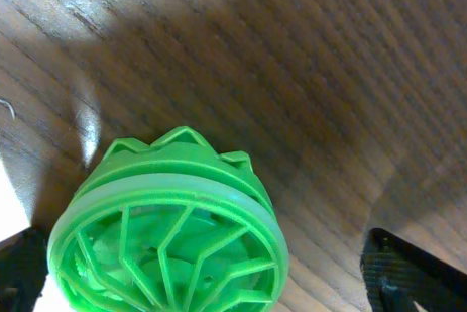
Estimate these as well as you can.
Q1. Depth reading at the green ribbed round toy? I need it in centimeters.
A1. 6.4cm

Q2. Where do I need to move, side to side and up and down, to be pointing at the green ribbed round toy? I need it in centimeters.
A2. 0.5cm left, then 2.4cm up

